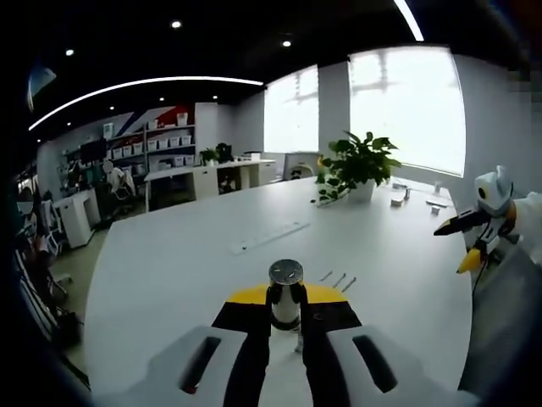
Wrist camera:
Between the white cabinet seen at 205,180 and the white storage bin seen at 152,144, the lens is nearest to the white cabinet.
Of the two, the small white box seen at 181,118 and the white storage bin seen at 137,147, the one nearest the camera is the white storage bin.
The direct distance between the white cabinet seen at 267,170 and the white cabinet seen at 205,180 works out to 121.7cm.
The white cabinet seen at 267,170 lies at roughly 338.6cm from the camera.
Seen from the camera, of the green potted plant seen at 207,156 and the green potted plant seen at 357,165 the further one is the green potted plant seen at 207,156.
